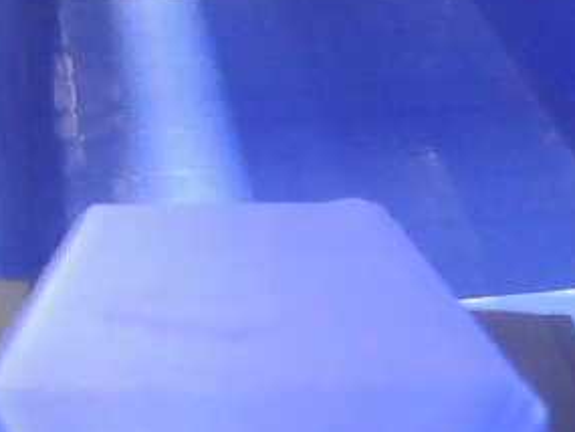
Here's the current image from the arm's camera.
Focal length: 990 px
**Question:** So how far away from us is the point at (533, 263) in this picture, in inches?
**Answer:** 20.4 inches.

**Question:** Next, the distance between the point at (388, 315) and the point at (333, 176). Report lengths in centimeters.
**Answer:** 47.5 centimeters.

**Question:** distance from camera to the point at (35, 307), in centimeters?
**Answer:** 8.7 centimeters.

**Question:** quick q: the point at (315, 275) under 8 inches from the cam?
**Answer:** Yes.

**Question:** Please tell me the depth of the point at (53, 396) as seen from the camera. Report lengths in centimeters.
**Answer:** 7.2 centimeters.

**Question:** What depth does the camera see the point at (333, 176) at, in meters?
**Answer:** 0.559 meters.

